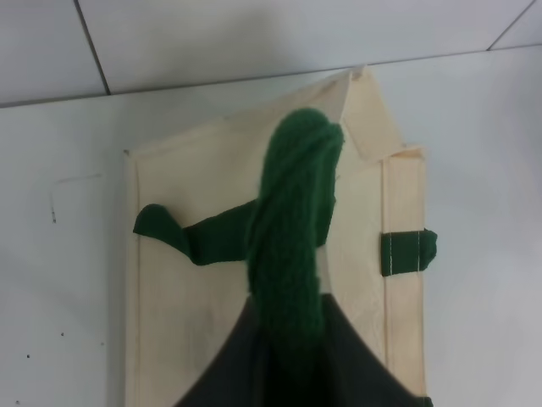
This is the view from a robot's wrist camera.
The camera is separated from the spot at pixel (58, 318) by 32.3 centimetres.
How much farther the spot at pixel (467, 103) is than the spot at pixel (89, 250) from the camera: 7.0 centimetres.
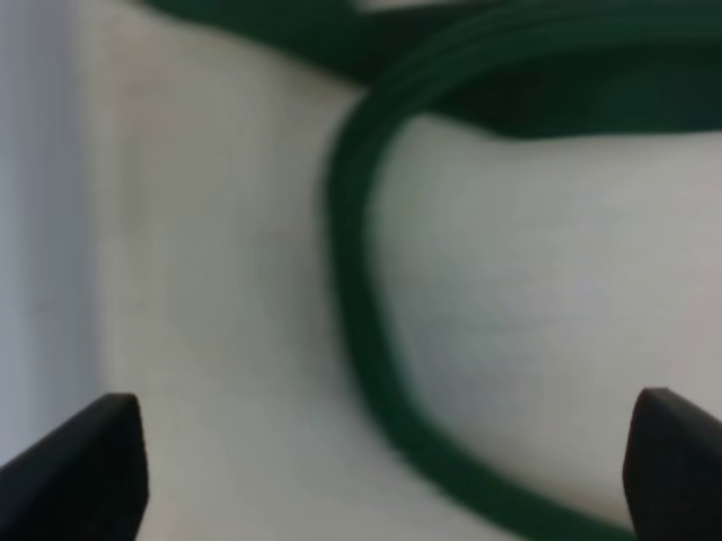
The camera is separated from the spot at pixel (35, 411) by 20.7 centimetres.
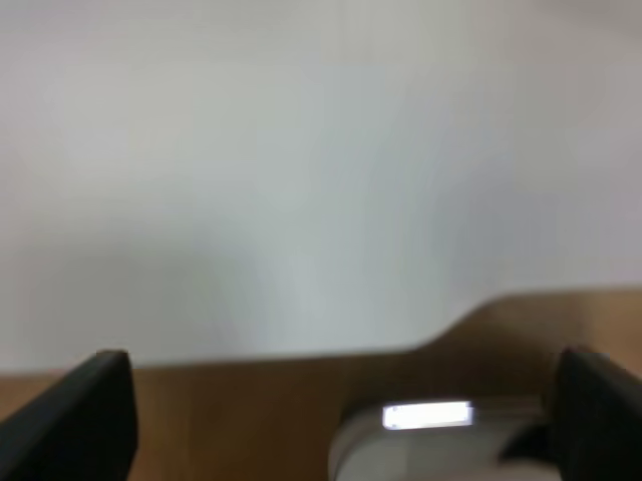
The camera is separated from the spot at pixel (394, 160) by 30.3 centimetres.
